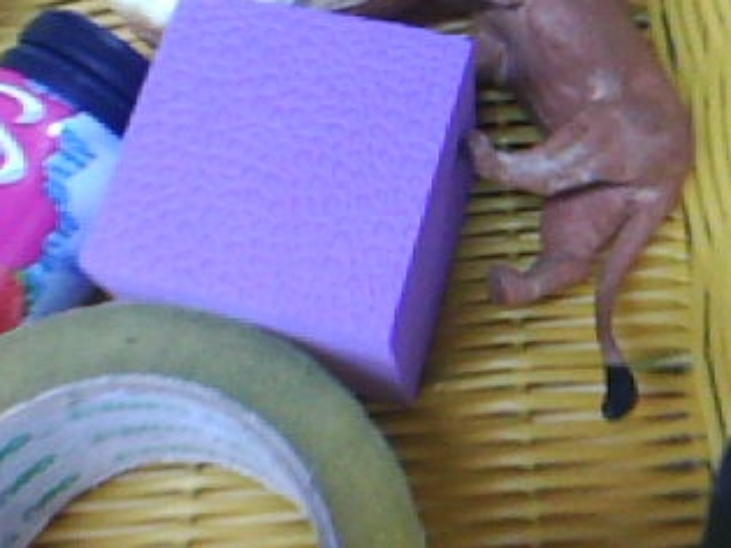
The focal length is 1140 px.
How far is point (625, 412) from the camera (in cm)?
21.3
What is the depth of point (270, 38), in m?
0.219
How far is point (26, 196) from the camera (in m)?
0.236
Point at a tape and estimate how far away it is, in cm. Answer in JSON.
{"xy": [84, 395], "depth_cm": 21.1}
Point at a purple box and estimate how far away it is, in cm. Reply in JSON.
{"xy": [284, 198], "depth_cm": 20.8}
